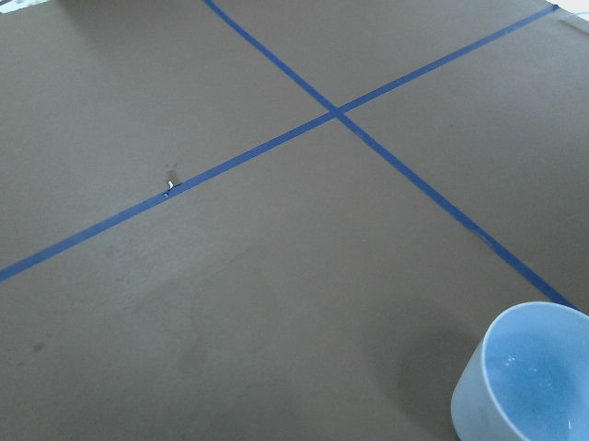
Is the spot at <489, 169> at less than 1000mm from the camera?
Yes.
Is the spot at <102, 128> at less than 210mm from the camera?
No.
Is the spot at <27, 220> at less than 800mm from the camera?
Yes.
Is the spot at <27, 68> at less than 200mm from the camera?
No.
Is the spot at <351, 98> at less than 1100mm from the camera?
Yes.
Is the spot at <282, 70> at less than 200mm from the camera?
No.
